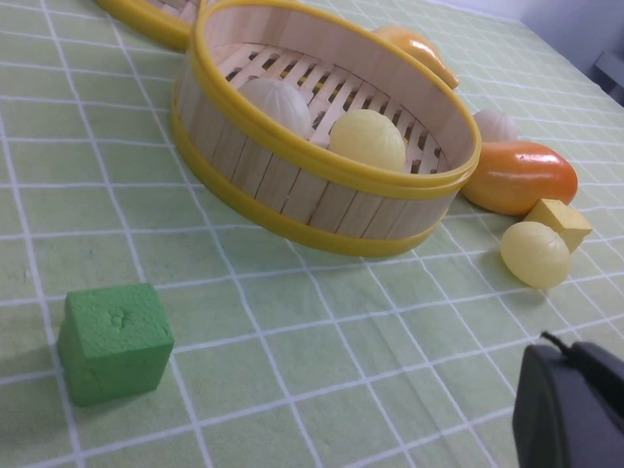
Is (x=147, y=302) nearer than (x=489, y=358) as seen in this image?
Yes

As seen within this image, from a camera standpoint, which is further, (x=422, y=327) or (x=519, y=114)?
(x=519, y=114)

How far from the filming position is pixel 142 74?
1.419 feet

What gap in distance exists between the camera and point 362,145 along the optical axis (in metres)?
0.376

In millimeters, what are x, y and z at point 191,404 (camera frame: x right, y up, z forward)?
(-53, -76, 262)

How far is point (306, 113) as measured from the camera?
374 mm

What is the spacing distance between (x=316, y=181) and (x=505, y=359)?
16.2 centimetres

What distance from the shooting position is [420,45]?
621 mm

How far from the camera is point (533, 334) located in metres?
0.390

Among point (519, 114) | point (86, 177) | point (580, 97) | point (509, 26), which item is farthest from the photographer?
point (509, 26)

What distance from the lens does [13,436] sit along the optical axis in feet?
0.740

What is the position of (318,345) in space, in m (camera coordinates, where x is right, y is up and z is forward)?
(0.004, -0.060, 0.314)

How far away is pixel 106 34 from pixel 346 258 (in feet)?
0.839

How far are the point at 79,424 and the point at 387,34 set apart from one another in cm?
48.2

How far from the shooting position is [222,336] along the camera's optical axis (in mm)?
295

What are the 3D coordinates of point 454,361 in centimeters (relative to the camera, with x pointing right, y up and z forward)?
(8.4, -7.5, 34.4)

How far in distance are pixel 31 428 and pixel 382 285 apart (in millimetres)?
210

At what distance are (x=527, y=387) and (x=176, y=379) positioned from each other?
19.3cm

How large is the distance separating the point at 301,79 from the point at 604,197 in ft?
1.136

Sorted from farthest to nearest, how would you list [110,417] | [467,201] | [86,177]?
[467,201] > [86,177] > [110,417]

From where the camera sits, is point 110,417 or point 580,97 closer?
point 110,417

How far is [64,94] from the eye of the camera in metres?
0.383

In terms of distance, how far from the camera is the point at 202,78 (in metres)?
0.353
